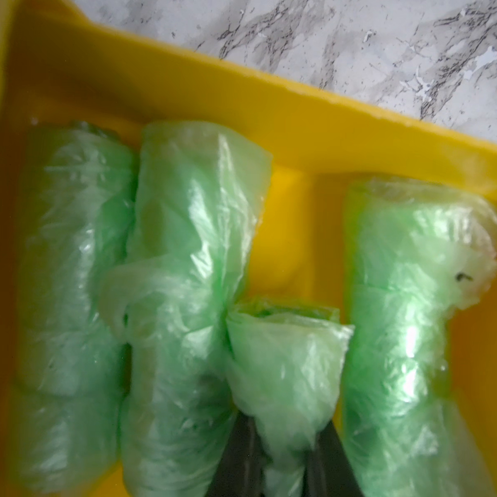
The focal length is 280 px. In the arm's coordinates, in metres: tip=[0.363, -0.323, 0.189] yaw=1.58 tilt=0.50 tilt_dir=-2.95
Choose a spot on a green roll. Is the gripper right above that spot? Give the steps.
Green roll: pixel (300, 390)
Spot straight below the gripper: (278, 411)
Offset right in the image ≈ 0.008 m
Offset up in the image ≈ 0.016 m
Image right, in the arm's axes = (cos(yaw), sin(yaw)) = (cos(1.58), sin(1.58)) = (-0.009, 1.000)
Image up, in the arm's axes = (-sin(yaw), cos(yaw)) = (-1.000, -0.009)
Move = offset right · image right + offset up · image up = 0.008 · (-0.009, 1.000) + 0.016 · (-1.000, -0.009) = (-0.016, 0.008) m
Target = tip + move = (0.363, -0.323) + (-0.016, 0.008) = (0.347, -0.315) m
Length of the move = √((-0.016)² + 0.008²) = 0.018 m
Lined up (within 0.02 m)? 0.018 < 0.02, so yes
